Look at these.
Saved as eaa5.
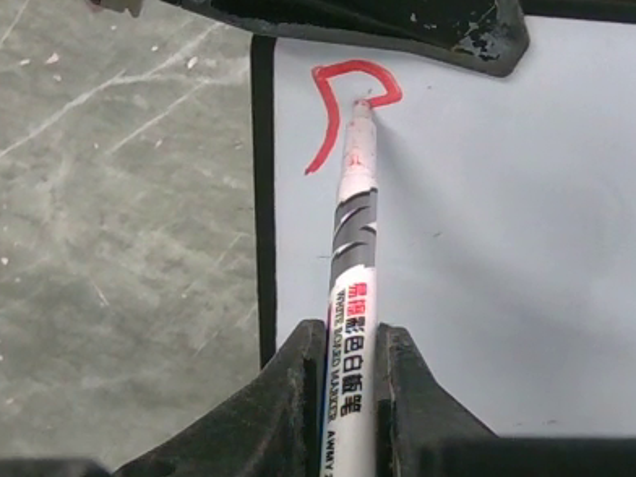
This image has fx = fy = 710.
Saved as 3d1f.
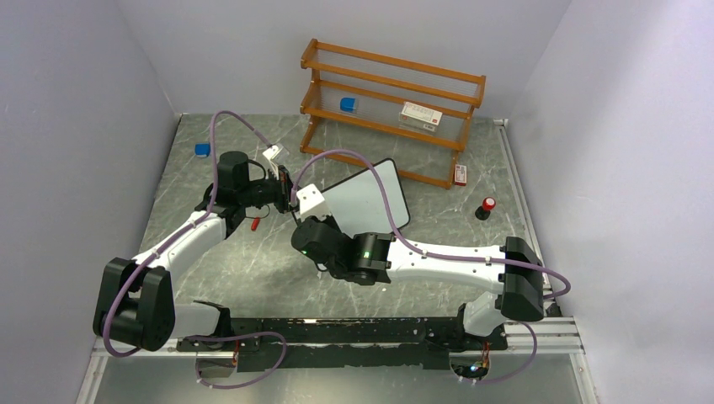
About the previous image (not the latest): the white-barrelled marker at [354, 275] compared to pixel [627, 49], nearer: The white-barrelled marker at [354, 275]
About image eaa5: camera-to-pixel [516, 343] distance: 9.8 inches
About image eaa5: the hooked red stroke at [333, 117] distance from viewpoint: 7.4 inches
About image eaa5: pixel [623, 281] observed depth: 8.9 inches
